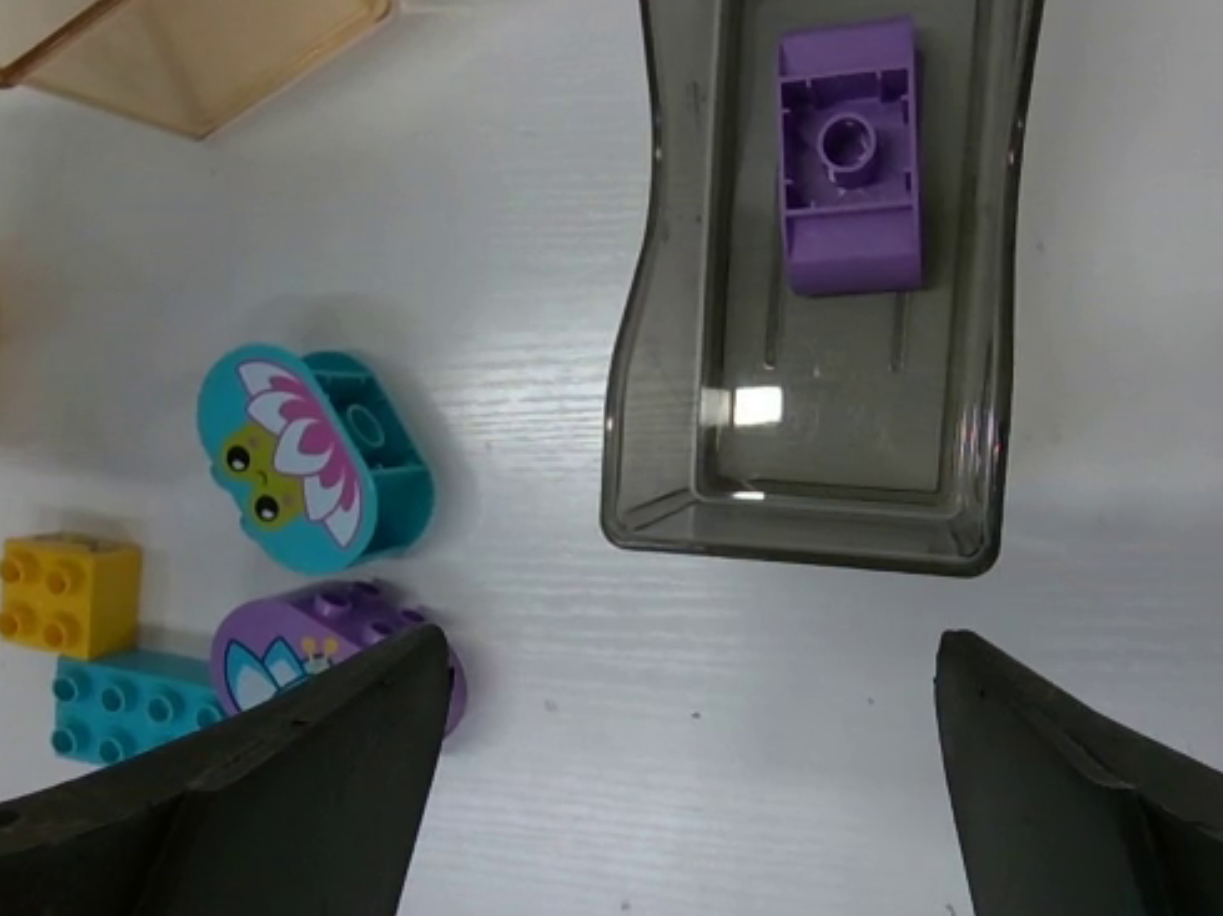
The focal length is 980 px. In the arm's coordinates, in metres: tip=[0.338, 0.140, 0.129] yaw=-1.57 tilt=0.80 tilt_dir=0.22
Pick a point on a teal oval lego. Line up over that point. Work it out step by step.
Teal oval lego: at (308, 443)
Where the gripper would land: (801, 559)
Error right in the picture ≈ -0.122 m
Error up in the picture ≈ 0.030 m
Picture right, in the arm's axes = (cos(yaw), sin(yaw)) = (cos(-1.57), sin(-1.57)) = (0.001, -1.000)
Picture up, in the arm's axes = (-sin(yaw), cos(yaw)) = (1.000, 0.001)
Move = error right × picture right + error up × picture up = -0.122 × (0.001, -1.000) + 0.030 × (1.000, 0.001) = (0.030, 0.122) m
Target = tip + move = (0.338, 0.140) + (0.030, 0.122) = (0.368, 0.262) m
Length of the move = √(0.030² + 0.122²) = 0.126 m
Lined up before the move (within 0.02 m)? 0.126 ≥ 0.02, so no
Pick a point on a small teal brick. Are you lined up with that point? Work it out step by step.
Small teal brick: at (123, 705)
Where the gripper would land: (801, 559)
Error right in the picture ≈ -0.193 m
Error up in the picture ≈ -0.046 m
Picture right, in the arm's axes = (cos(yaw), sin(yaw)) = (cos(-1.57), sin(-1.57)) = (0.001, -1.000)
Picture up, in the arm's axes = (-sin(yaw), cos(yaw)) = (1.000, 0.001)
Move = error right × picture right + error up × picture up = -0.193 × (0.001, -1.000) + (-0.046) × (1.000, 0.001) = (-0.046, 0.193) m
Target = tip + move = (0.338, 0.140) + (-0.046, 0.193) = (0.292, 0.333) m
Length of the move = √((-0.046)² + 0.193²) = 0.198 m
Lined up (within 0.02 m)? 0.198 ≥ 0.02, so no
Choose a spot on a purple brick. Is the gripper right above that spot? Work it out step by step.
Purple brick: at (844, 81)
Where the gripper would land: (801, 559)
Error right in the picture ≈ 0.013 m
Error up in the picture ≈ 0.113 m
Picture right, in the arm's axes = (cos(yaw), sin(yaw)) = (cos(-1.57), sin(-1.57)) = (0.001, -1.000)
Picture up, in the arm's axes = (-sin(yaw), cos(yaw)) = (1.000, 0.001)
Move = error right × picture right + error up × picture up = 0.013 × (0.001, -1.000) + 0.113 × (1.000, 0.001) = (0.113, -0.013) m
Target = tip + move = (0.338, 0.140) + (0.113, -0.013) = (0.451, 0.127) m
Length of the move = √(0.113² + (-0.013)²) = 0.114 m
Lined up (within 0.02 m)? 0.114 ≥ 0.02, so no
